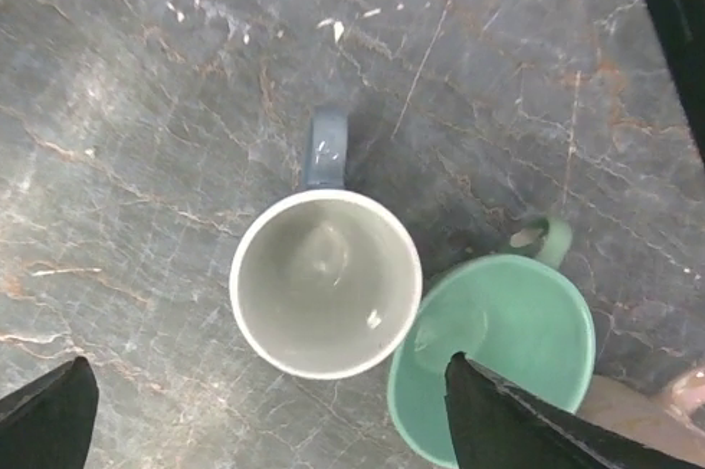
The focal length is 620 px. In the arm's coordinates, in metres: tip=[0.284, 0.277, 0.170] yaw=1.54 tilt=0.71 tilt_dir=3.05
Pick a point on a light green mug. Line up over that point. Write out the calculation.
Light green mug: pixel (505, 314)
Going straight down, the gripper lands at: (261, 307)
Error right in the image ≈ 0.120 m
Error up in the image ≈ -0.016 m
Image right, in the arm's axes = (cos(yaw), sin(yaw)) = (cos(1.54), sin(1.54)) = (0.031, 1.000)
Image up, in the arm's axes = (-sin(yaw), cos(yaw)) = (-1.000, 0.031)
Move = error right × image right + error up × image up = 0.120 × (0.031, 1.000) + (-0.016) × (-1.000, 0.031) = (0.020, 0.120) m
Goal = tip + move = (0.284, 0.277) + (0.020, 0.120) = (0.304, 0.397) m
Distance to move = √(0.020² + 0.120²) = 0.122 m
Lined up before the move (within 0.02 m)? 0.122 ≥ 0.02, so no
